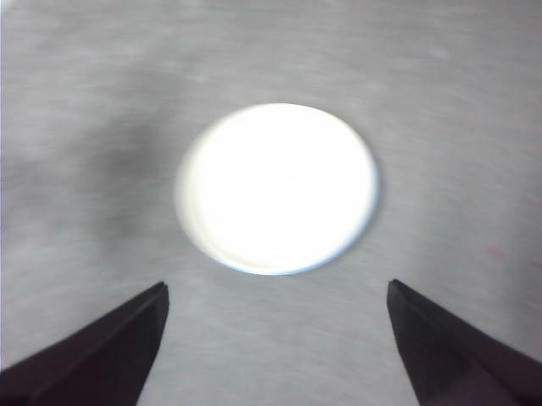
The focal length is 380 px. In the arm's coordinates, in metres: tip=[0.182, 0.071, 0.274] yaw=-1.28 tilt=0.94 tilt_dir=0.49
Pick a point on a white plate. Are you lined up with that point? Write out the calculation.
White plate: at (277, 182)
Where the gripper would land if lowered straight down: (352, 381)
Offset right in the picture ≈ -0.063 m
Offset up in the picture ≈ 0.207 m
Picture right, in the arm's axes = (cos(yaw), sin(yaw)) = (cos(-1.28), sin(-1.28)) = (0.287, -0.958)
Picture up, in the arm's axes = (-sin(yaw), cos(yaw)) = (0.958, 0.287)
Move = offset right * picture right + offset up * picture up = -0.063 * (0.287, -0.958) + 0.207 * (0.958, 0.287) = (0.180, 0.120) m
Target = tip + move = (0.182, 0.071) + (0.180, 0.120) = (0.362, 0.191) m
Distance to move = sqrt(0.180^2 + 0.120^2) = 0.216 m
Lined up (within 0.02 m)? 0.216 >= 0.02, so no
